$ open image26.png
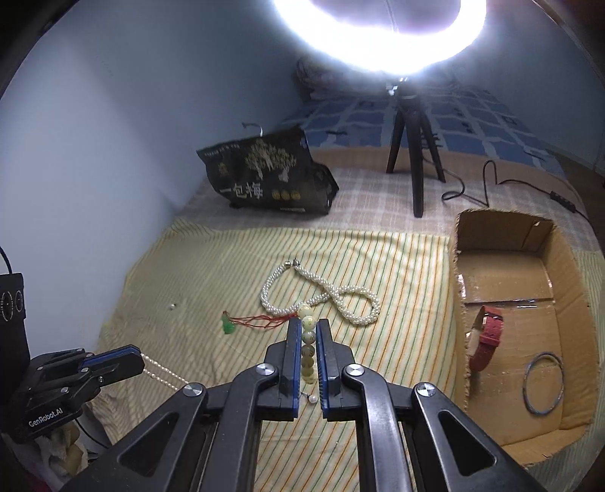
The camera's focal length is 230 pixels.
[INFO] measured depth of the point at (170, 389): 25 centimetres
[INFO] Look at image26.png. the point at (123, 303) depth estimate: 39 centimetres
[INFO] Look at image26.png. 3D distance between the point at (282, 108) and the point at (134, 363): 103 centimetres
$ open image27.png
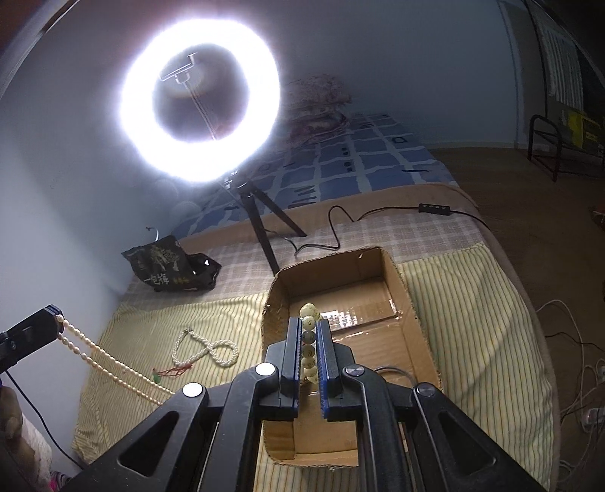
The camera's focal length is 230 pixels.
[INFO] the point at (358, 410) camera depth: 6 centimetres
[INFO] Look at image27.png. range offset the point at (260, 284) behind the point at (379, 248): 12 centimetres
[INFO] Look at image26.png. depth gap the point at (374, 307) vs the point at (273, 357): 16 centimetres
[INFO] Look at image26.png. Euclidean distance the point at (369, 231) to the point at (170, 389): 36 centimetres
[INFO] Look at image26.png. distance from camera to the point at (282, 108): 84 centimetres
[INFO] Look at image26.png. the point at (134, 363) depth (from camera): 12 centimetres
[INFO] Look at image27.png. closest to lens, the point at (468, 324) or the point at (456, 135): the point at (468, 324)
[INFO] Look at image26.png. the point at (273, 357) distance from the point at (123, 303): 49 centimetres
